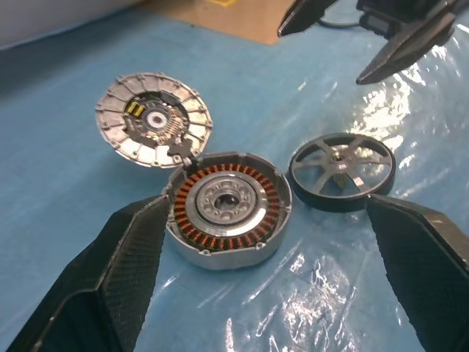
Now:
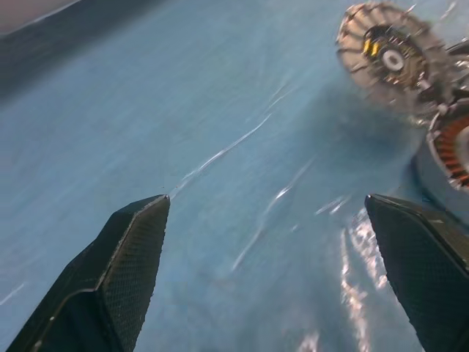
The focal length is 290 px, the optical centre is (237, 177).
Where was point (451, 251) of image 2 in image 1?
on the gripper
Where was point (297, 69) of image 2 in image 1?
hidden
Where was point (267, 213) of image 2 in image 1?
[157, 305]
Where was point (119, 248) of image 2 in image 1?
on the gripper
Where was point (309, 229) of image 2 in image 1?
[198, 319]
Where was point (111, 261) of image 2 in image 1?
on the gripper
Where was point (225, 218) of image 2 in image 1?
hidden
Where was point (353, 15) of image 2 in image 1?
moved
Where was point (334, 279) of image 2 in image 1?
out of view
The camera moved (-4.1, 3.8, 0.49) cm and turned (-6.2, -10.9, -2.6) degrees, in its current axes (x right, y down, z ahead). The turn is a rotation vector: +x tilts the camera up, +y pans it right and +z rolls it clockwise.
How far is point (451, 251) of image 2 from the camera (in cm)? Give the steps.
Match in image 1: it moves with the camera, so can't triangulate
Estimated depth ≈ 6.3 cm
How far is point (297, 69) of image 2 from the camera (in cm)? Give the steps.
Match in image 1: hidden, so can't triangulate
Estimated depth ≈ 29.0 cm
